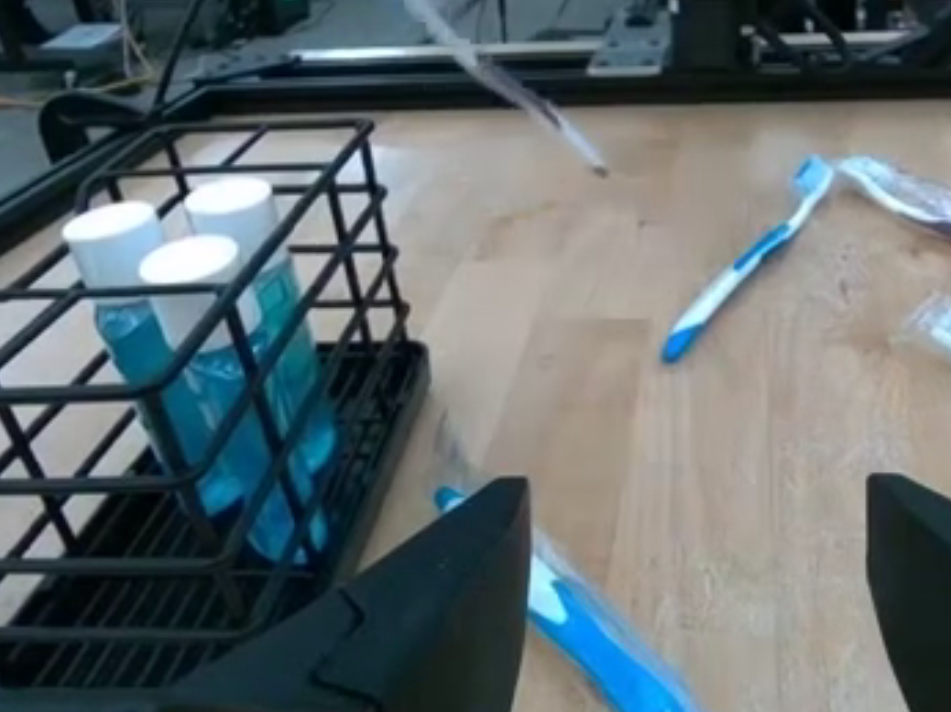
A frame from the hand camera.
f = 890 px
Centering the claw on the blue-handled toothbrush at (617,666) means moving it 0.9 cm to the left and 8.9 cm down.
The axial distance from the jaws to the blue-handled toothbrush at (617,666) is 7.8 cm.
